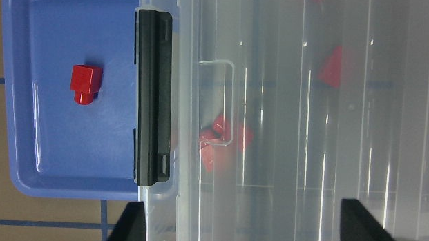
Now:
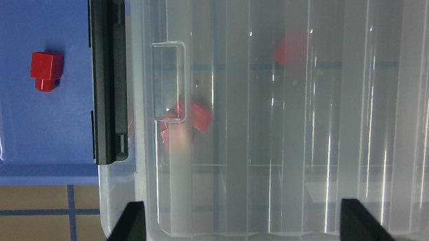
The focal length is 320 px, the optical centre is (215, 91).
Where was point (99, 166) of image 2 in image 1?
[140, 187]
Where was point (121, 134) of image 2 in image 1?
[163, 154]
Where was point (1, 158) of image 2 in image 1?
[38, 169]
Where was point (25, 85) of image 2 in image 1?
[64, 97]
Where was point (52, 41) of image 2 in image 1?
[92, 54]
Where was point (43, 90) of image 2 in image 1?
[81, 103]
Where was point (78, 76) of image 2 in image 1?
[116, 89]
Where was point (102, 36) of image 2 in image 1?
[149, 53]
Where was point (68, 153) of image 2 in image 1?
[102, 167]
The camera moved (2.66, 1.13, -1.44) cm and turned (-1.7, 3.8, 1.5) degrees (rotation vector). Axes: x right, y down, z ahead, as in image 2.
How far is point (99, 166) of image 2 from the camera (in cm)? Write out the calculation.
In image 1: (140, 187)
Lens distortion: small
Corrected for the turn = (140, 187) rotated by (1.7, -3.8, -1.5) degrees = (120, 181)
Disparity in x = 120 - 99 = 21 px
Pixels from centre = 120 - 215 = -95 px
Depth = (focal length * move right - pixels from centre * move ahead) / disparity = (320 * 2.66 - (-95) * (-1.44)) / 21 = (851.2 - 136.8) / 21 = 714.4 / 21 = 34.0 cm
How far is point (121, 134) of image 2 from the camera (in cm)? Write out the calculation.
In image 1: (163, 154)
Lens distortion: small
Corrected for the turn = (163, 154) rotated by (1.7, -3.8, -1.5) degrees = (143, 147)
Disparity in x = 143 - 121 = 22 px
Pixels from centre = 143 - 215 = -72 px
Depth = (focal length * move right - pixels from centre * move ahead) / disparity = (320 * 2.66 - (-72) * (-1.44)) / 22 = (851.2 - 103.68) / 22 = 747.52 / 22 = 34.0 cm
